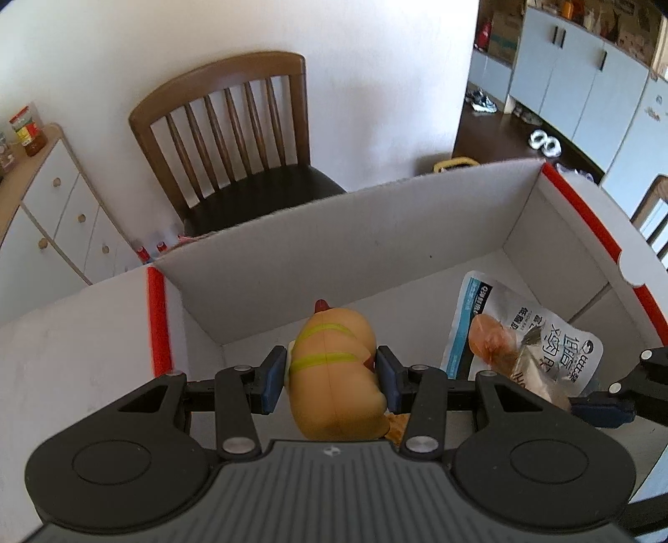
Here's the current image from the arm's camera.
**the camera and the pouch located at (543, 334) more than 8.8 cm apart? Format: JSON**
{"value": true}

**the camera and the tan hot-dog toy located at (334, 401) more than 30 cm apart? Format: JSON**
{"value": false}

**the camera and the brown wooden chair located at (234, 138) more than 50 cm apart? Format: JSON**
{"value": true}

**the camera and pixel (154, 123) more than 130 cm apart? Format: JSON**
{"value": false}

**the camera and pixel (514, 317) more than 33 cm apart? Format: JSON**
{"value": false}

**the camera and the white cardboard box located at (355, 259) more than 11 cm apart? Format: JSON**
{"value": true}

